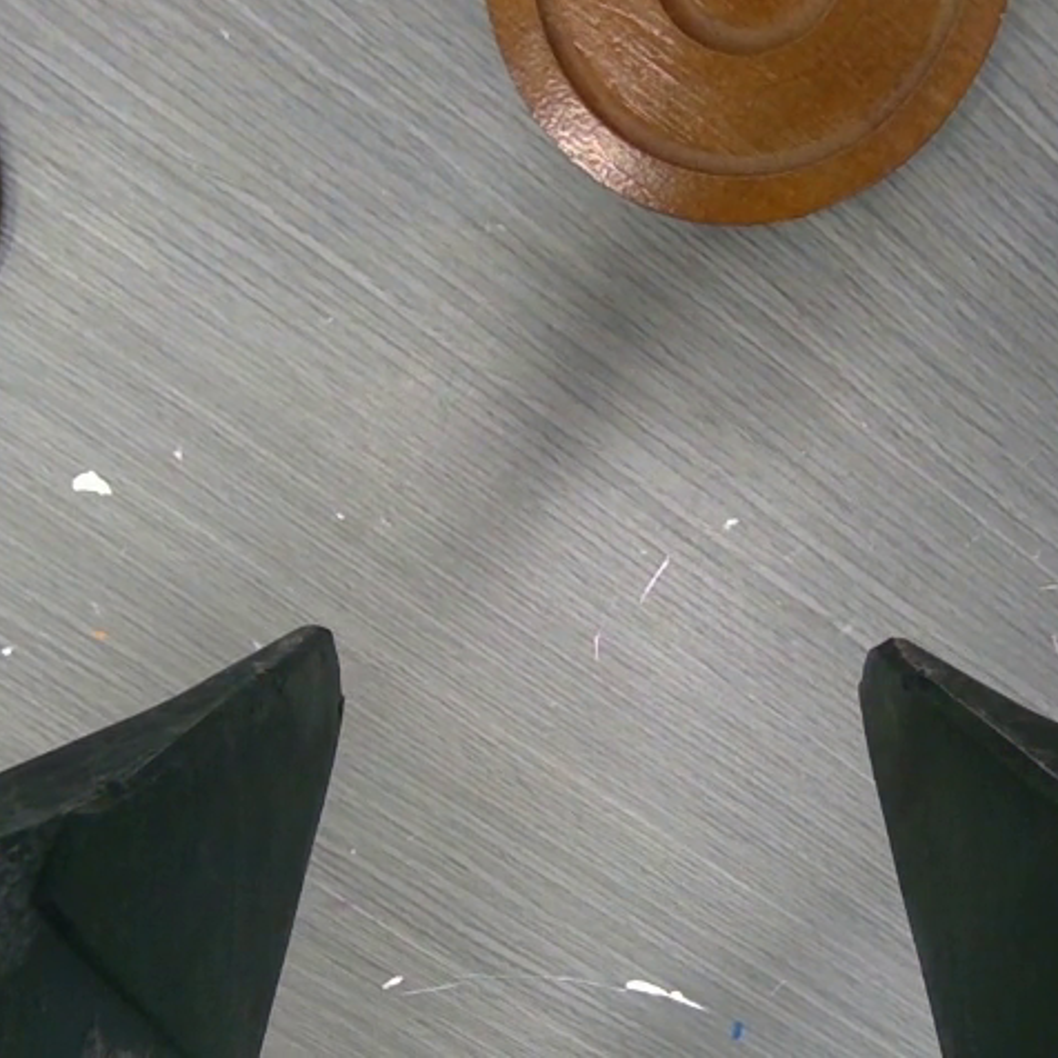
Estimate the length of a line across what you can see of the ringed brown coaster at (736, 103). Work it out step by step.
Physical size ≈ 9.0 cm
Opposite edges: (530, 107), (952, 107)
Size in the image = 952 - 530 = 422 px
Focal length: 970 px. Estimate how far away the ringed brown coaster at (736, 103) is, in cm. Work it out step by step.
Distance from the camera = focal length * physical size / size in the image = 970 * 9.0 / 422 = 20.7 cm
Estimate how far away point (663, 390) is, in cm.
24.0
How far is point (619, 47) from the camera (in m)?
0.203
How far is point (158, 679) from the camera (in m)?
0.279
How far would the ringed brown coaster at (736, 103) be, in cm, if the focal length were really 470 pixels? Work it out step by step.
Distance from the camera = focal length * physical size / size in the image = 470 * 9.0 / 422 = 10.0 cm
